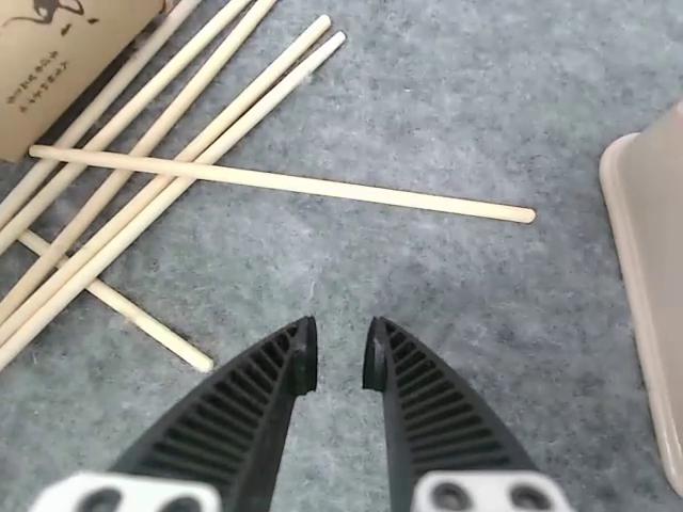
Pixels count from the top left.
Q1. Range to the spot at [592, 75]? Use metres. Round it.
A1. About 0.21 metres.

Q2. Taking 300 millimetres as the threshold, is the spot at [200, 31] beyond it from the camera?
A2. No

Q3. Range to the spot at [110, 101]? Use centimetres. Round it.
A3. 20 centimetres or so.

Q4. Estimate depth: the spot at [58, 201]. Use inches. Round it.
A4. Depth: 7 inches.

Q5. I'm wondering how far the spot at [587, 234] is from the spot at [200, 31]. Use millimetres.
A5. My estimate is 181 millimetres.

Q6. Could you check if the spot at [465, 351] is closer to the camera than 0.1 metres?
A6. No

